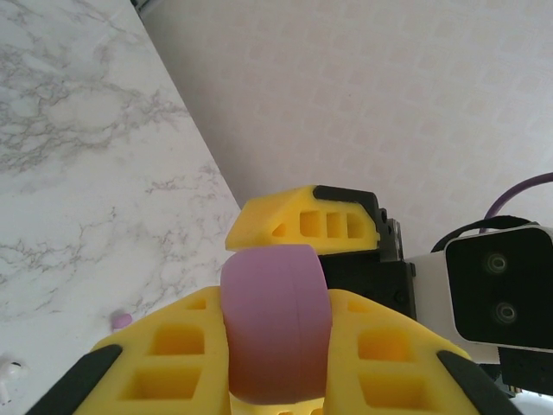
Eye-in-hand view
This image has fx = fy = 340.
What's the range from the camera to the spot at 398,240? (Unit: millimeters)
175
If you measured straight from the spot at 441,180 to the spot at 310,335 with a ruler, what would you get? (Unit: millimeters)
609
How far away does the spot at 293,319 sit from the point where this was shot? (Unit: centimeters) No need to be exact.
7
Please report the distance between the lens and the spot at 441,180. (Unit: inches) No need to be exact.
24
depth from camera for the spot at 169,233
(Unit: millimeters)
503
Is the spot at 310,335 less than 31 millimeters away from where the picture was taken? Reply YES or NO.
NO
